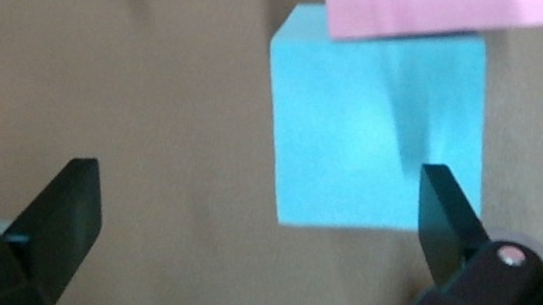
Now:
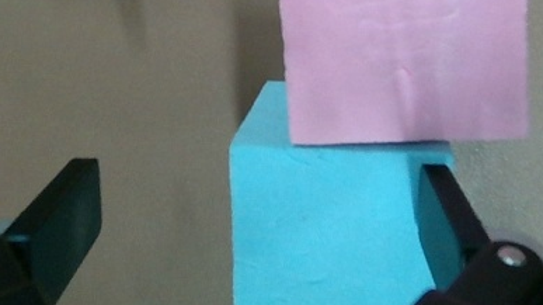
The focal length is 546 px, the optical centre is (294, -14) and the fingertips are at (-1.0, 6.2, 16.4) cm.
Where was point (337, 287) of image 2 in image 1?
[376, 176]
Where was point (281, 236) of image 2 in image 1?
[321, 129]
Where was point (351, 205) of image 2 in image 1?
[387, 98]
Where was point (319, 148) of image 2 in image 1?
[355, 42]
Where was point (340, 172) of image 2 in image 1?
[376, 65]
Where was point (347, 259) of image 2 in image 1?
[384, 150]
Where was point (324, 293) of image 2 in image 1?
[364, 182]
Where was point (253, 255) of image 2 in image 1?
[295, 148]
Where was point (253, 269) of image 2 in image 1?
[295, 161]
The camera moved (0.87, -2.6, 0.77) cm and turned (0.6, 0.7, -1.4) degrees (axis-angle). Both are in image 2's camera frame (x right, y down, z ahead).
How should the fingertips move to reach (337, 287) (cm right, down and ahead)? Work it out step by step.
Match in image 1: (376, 176)
Lens distortion: small
Corrected for the turn = (376, 176) rotated by (-0.6, -0.7, 1.4) degrees = (365, 184)
Parallax in y = 184 - 287 = -103 px
Pixels from centre = 184 - (-14) = 198 px
Depth = (focal length · move down - pixels from centre · move ahead) / parallax = (546 · (-2.6) - 198 · 0.77) / (-103) = (-1419.6 - 152.46) / (-103) = -1572.06 / (-103) = 15.3 cm
Right of the camera = (x - centre x) · depth / focal length = (337 - 294) · 15.3 / 546 = 1.2 cm
Down from the camera = (y - centre y) · depth / focal length = (287 - (-14)) · 15.3 / 546 = 8.4 cm
Offset = (right, down, depth) - fingertips = (1.2, 8.4, 15.3) - (-1.0, 6.2, 16.4) = (2.2, 2.2, -1.1) cm
Is that point where the fingertips would close? no
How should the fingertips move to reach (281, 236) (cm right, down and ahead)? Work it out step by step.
Match in image 1: (321, 129)
Lens distortion: small
Corrected for the turn = (321, 129) rotated by (-0.6, -0.7, 1.4) degrees = (311, 136)
Parallax in y = 136 - 236 = -100 px
Pixels from centre = 136 - (-14) = 150 px
Depth = (focal length · move down - pixels from centre · move ahead) / parallax = (546 · (-2.6) - 150 · 0.77) / (-100) = (-1419.6 - 115.5) / (-100) = -1535.1 / (-100) = 15.4 cm
Right of the camera = (x - centre x) · depth / focal length = (281 - 294) · 15.4 / 546 = -0.4 cm
Down from the camera = (y - centre y) · depth / focal length = (236 - (-14)) · 15.4 / 546 = 7.1 cm
Offset = (right, down, depth) - fingertips = (-0.4, 7.1, 15.4) - (-1.0, 6.2, 16.4) = (0.6, 0.9, -1.0) cm
Is that point where the fingertips would close? yes
